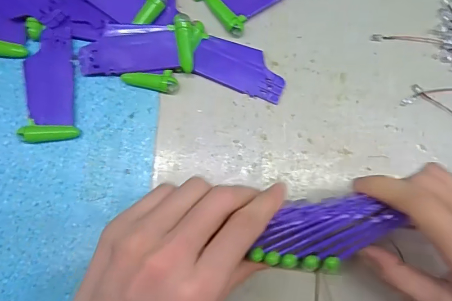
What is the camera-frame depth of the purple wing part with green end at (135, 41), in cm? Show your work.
Edges: (78, 53), (193, 50)
True span parallel to the image plane ≈ 9.3 cm
Span in the image = sqrt((193 - 78)^2 + (53 - 50)^2) = 115 px
Focal length ≈ 360 px
Distance from the camera = focal length * true span / span in the image = 360 * 9.3 / 115 = 29.1 cm
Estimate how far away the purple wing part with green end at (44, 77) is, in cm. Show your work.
Edges: (46, 28), (54, 141)
True span parallel to the image plane ≈ 8.9 cm
Span in the image = sqrt((54 - 46)^2 + (141 - 28)^2) = 113 px
Distance from the camera = focal length * true span / span in the image = 360 * 8.9 / 113 = 28.4 cm
